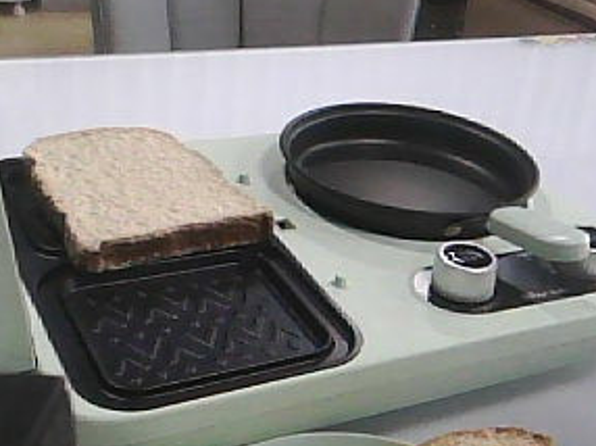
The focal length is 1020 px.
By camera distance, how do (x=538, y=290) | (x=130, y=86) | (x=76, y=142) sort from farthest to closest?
(x=130, y=86), (x=76, y=142), (x=538, y=290)

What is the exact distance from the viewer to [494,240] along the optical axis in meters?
0.588

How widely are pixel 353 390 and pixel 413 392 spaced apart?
0.127ft

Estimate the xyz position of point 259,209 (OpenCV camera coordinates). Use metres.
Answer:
(-0.021, -0.007, 0.552)

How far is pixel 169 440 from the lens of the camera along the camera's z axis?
43.6 centimetres

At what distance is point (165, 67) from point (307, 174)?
39.6cm

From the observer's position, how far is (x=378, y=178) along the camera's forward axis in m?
0.658

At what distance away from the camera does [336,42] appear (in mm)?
1513

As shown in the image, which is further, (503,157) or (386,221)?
(503,157)

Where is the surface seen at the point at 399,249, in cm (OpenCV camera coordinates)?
(5.7, 1.5, 56.9)

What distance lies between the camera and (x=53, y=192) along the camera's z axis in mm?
552

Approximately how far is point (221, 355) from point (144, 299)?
0.058 m

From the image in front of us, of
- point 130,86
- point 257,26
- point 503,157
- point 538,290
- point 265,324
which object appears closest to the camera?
point 265,324

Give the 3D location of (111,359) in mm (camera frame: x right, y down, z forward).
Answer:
(-83, 61, 462)

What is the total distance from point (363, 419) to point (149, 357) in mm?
122

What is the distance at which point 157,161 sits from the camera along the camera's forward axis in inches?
23.56

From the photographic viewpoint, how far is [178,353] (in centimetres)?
47.3

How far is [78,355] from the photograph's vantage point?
46.2cm

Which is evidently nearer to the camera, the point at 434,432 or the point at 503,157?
the point at 434,432

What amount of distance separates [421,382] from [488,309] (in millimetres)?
56

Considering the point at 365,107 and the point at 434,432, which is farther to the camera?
the point at 365,107

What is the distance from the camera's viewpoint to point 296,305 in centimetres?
51.0

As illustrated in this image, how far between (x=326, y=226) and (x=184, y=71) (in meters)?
0.414
